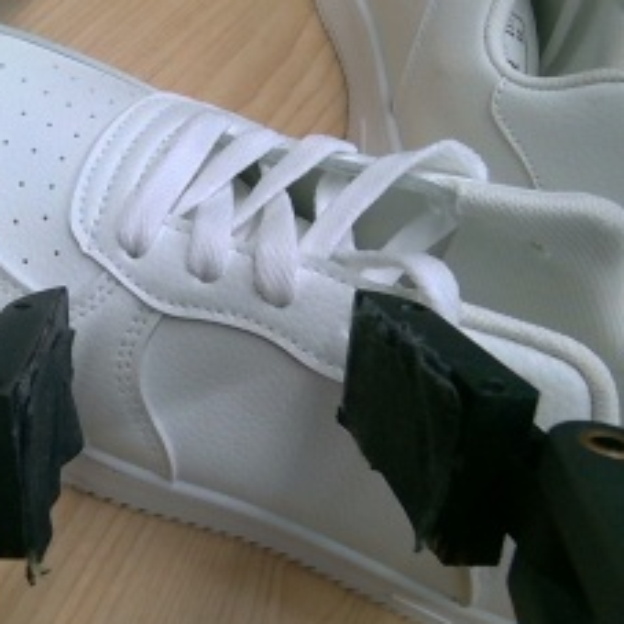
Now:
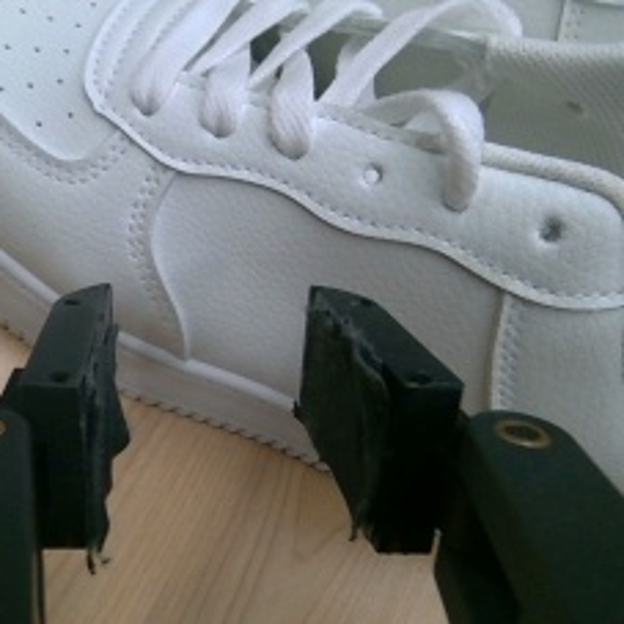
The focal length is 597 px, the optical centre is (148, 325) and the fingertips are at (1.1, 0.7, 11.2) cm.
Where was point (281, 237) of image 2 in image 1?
[267, 377]
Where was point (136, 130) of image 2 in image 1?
[122, 272]
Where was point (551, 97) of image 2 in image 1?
[515, 237]
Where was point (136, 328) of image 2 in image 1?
[125, 453]
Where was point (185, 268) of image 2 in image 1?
[172, 401]
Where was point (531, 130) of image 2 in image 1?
[496, 259]
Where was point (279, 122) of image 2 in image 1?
[264, 272]
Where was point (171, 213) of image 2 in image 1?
[158, 352]
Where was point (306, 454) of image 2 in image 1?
[287, 553]
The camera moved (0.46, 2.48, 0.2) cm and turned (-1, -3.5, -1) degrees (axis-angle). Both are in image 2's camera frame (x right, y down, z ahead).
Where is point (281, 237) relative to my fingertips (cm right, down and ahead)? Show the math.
Same point in image 1: (267, 377)
Lens distortion: small
Without the rotation = (267, 377) rotated by (1, 3.5, 1) degrees = (304, 370)
Parallax in y = 370 - 237 = 133 px
Pixels from centre = 370 - 325 = 45 px
Depth = (focal length × move down - pixels from centre × move ahead) / parallax = (597 × 2.48 - 45 × 0.2) / 133 = (1480.56 - 9) / 133 = 1471.56 / 133 = 11.1 cm
Right of the camera = (x - centre x) × depth / focal length = (281 - 148) × 11.1 / 597 = 2.5 cm
Down from the camera = (y - centre y) × depth / focal length = (237 - 325) × 11.1 / 597 = -1.6 cm
Offset = (right, down, depth) - fingertips = (2.5, -1.6, 11.1) - (1.1, 0.7, 11.2) = (1.4, -2.3, -0.1) cm
Between the fingers? no
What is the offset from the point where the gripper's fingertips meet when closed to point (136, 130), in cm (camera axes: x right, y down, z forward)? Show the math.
Same point in image 1: (122, 272)
Lens distortion: small
Without the rotation = (122, 272) rotated by (1, 3.5, 1) degrees = (159, 261)
Parallax in y = 261 - 130 = 131 px
Pixels from centre = 261 - 325 = -64 px
Depth = (focal length × move down - pixels from centre × move ahead) / parallax = (597 × 2.48 - (-64) × 0.2) / 131 = (1480.56 - (-12.8)) / 131 = 1493.36 / 131 = 11.4 cm
Right of the camera = (x - centre x) × depth / focal length = (136 - 148) × 11.4 / 597 = -0.2 cm
Down from the camera = (y - centre y) × depth / focal length = (130 - 325) × 11.4 / 597 = -3.7 cm
Offset = (right, down, depth) - fingertips = (-0.2, -3.7, 11.4) - (1.1, 0.7, 11.2) = (-1.3, -4.4, 0.2) cm
Between the fingers? no
